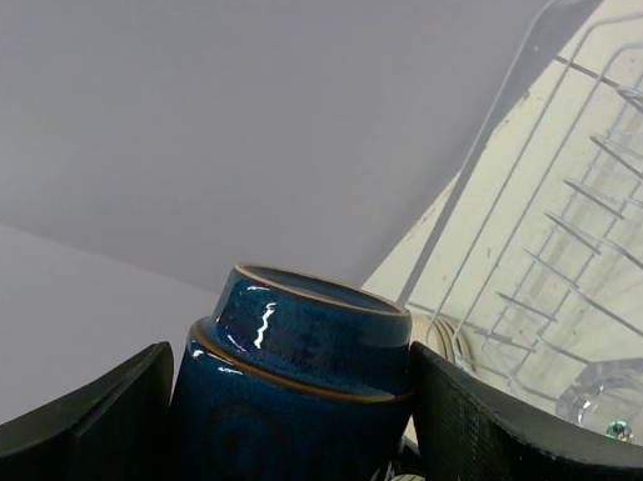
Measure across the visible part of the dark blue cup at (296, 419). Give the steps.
Actual size ≈ 5.9 cm
Endpoints: (169, 419), (407, 419)
Size in pixels = 407 − 169 = 238 px
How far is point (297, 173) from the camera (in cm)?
77.7
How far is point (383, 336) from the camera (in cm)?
12.2
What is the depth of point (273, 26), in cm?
59.4
